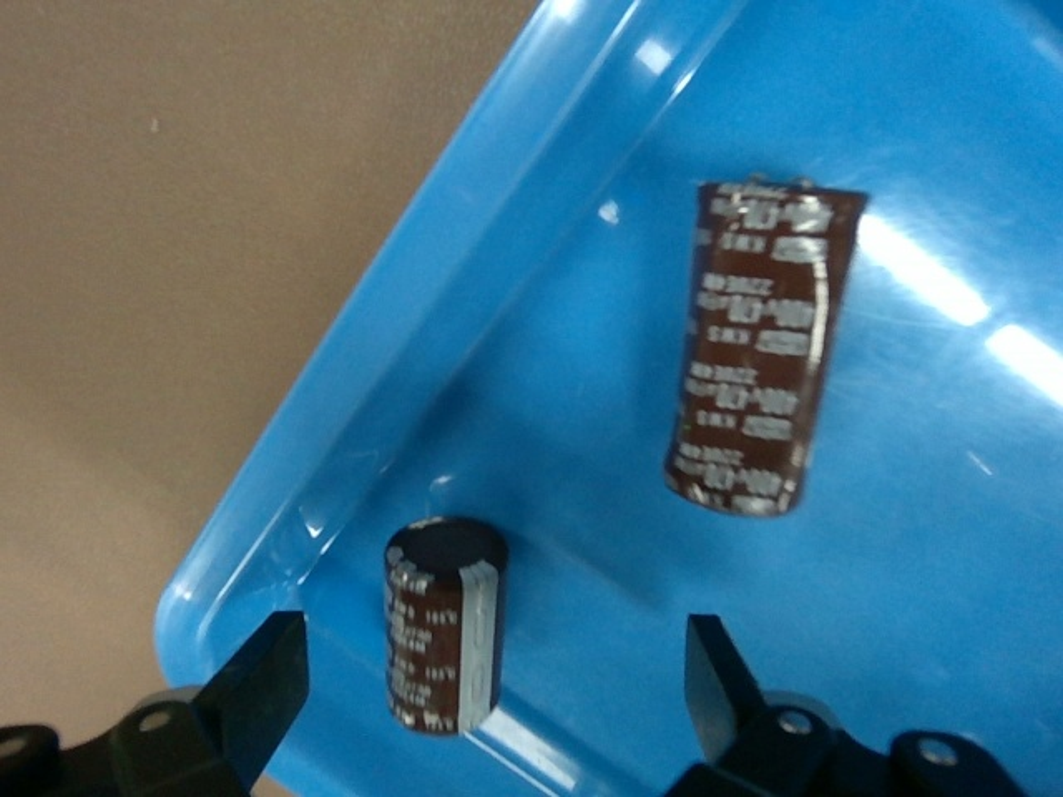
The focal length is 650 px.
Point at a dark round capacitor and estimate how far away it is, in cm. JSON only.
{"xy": [444, 563], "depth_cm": 14.6}
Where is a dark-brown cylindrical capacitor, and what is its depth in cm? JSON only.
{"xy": [773, 253], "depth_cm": 10.7}
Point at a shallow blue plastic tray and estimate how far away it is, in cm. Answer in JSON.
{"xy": [492, 381], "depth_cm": 15.1}
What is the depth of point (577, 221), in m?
0.135
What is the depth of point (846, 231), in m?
0.105
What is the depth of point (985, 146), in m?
0.120
